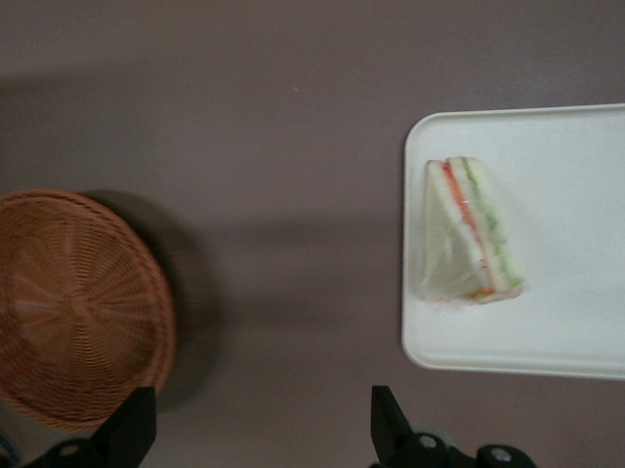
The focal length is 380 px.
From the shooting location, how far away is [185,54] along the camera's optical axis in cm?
41.0

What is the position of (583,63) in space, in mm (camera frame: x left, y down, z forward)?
(-246, -161, 346)

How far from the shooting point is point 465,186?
365mm

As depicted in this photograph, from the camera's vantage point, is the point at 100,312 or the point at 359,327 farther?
the point at 100,312

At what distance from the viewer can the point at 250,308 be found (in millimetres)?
443

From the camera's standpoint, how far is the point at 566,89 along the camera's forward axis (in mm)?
351

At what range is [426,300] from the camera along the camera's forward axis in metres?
0.403

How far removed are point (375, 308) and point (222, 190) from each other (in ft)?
0.708

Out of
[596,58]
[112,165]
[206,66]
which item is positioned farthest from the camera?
[112,165]

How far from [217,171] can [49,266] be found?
25.2 centimetres

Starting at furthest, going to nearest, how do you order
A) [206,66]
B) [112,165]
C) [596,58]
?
[112,165]
[206,66]
[596,58]

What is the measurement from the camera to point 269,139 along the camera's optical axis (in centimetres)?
40.8

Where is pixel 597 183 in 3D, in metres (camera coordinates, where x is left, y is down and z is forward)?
(-0.268, -0.052, 0.358)

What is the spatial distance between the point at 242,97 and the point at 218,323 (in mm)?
260

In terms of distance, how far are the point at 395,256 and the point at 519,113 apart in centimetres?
18.3

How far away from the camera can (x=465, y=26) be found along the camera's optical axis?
358mm

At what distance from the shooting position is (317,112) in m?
0.395

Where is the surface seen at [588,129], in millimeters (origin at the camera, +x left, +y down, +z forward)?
(-256, -103, 352)

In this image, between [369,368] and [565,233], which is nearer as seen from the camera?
[565,233]

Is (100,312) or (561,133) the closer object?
(561,133)

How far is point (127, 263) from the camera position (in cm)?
44.4

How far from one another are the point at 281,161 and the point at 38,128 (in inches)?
12.05

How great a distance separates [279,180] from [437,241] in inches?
7.06
